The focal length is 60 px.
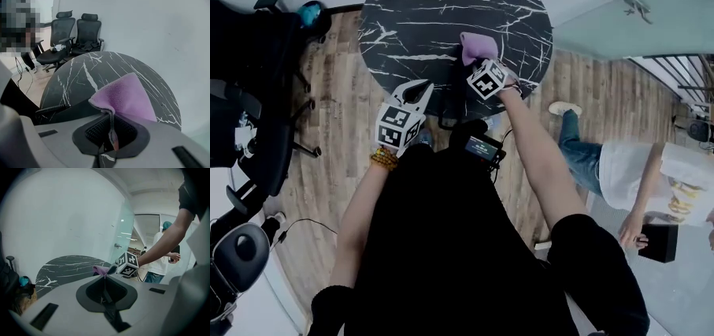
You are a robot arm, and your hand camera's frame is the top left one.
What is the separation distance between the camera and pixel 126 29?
1.992ft

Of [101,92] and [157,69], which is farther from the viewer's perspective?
[157,69]

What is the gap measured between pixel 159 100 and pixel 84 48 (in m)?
1.267

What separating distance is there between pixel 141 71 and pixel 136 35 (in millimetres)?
487

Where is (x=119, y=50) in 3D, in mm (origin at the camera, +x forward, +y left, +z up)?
(830, -204, 509)

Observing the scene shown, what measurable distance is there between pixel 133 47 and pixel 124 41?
0.600 ft

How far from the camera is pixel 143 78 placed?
0.343m

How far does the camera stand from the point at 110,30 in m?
0.879

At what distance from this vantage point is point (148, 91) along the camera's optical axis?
27.9cm

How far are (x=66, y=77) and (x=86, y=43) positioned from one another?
1.204 metres

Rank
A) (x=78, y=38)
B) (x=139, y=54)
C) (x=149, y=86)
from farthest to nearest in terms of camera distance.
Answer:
(x=78, y=38) > (x=139, y=54) > (x=149, y=86)

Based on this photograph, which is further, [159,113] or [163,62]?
[163,62]

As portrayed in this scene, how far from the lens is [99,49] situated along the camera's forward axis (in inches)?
44.85

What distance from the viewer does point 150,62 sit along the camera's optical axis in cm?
49.0

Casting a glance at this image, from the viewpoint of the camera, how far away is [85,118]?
79 millimetres

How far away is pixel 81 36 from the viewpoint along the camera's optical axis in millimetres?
1073

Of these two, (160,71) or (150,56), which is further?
(150,56)

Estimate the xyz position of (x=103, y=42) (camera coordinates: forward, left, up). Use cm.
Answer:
(115.4, 5.2, 87.8)

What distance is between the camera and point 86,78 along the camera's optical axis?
0.862 feet

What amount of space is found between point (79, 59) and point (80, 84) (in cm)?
19.1

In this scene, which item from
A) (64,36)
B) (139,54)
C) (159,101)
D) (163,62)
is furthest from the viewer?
(64,36)

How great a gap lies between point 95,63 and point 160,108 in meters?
0.429

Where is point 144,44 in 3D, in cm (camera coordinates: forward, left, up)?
(48.6, -40.6, 41.5)
